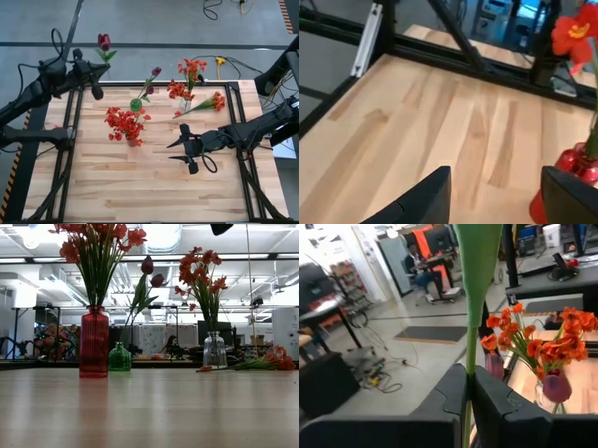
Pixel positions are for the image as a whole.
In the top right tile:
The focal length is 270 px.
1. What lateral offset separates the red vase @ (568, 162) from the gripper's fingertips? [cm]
right by 10
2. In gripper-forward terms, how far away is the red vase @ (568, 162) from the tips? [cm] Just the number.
19
